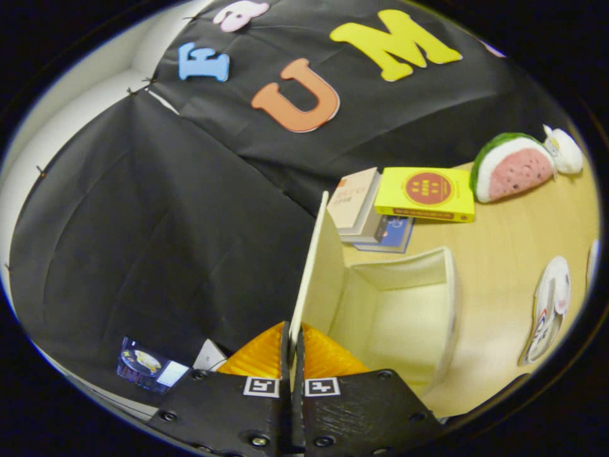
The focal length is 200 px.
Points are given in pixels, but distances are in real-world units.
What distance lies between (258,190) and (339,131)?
467mm

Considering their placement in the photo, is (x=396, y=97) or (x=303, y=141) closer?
(x=396, y=97)

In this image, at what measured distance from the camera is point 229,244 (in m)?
0.822

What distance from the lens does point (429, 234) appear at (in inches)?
18.52

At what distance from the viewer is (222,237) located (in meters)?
0.808

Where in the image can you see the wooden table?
[509,241]

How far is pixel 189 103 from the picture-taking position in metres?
0.692

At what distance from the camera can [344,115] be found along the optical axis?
23.93 inches

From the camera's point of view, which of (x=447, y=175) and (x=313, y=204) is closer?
(x=447, y=175)

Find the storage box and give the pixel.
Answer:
(401, 304)

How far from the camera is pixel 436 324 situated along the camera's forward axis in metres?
0.292

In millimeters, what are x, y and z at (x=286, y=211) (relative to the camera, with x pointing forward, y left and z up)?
(977, 86, 96)

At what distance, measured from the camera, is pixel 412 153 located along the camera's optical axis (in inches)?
24.49

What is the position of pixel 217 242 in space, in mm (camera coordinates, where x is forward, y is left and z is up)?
(794, 361, -64)

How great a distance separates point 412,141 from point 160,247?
1.053 m

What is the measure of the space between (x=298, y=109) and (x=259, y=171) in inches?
15.95

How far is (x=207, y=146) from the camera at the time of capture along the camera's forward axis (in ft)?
2.577

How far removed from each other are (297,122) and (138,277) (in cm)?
94.8

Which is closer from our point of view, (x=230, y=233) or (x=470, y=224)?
(x=470, y=224)
